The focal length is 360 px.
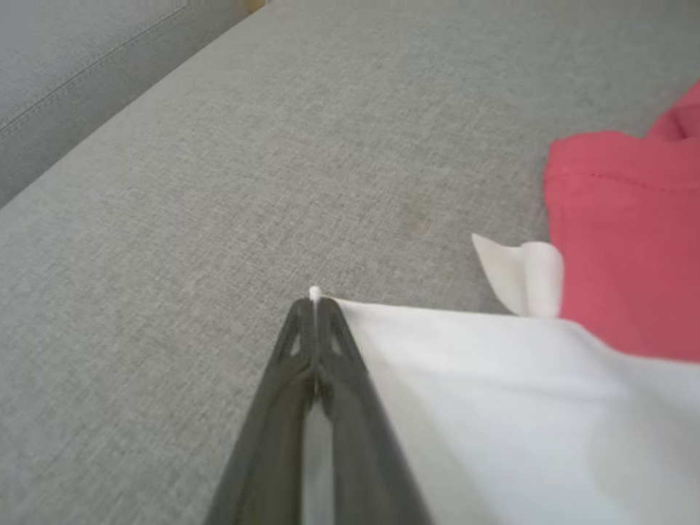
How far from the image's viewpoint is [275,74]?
0.198 metres

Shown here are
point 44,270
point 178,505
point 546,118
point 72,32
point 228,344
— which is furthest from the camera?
point 72,32

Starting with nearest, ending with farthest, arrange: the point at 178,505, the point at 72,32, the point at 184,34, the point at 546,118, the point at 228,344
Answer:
the point at 178,505, the point at 228,344, the point at 546,118, the point at 72,32, the point at 184,34

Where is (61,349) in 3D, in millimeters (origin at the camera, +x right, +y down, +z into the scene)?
(-97, 29, 107)

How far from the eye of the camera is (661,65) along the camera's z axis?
179mm

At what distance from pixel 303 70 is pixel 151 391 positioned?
17.8 centimetres

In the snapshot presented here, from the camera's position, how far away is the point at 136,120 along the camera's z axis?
0.191m

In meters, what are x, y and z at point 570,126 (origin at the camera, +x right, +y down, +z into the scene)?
(0.088, -0.054, 0.151)

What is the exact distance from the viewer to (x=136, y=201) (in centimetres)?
14.6

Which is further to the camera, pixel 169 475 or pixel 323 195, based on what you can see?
pixel 323 195

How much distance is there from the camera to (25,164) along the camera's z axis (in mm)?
287

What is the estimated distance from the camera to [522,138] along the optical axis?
0.148m

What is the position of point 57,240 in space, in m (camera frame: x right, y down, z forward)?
(-0.125, -0.010, 0.139)

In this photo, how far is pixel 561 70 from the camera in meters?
0.178

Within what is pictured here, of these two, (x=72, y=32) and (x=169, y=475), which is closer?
(x=169, y=475)

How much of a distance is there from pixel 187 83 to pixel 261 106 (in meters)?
0.067

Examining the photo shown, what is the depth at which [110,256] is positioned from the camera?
0.129m

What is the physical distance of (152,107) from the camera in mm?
196

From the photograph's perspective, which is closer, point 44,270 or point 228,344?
point 228,344

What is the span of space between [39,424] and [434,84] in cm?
20.6

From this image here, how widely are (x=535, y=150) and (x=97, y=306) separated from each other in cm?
17.2

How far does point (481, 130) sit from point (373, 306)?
0.094 meters

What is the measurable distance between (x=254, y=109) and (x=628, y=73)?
0.177 metres
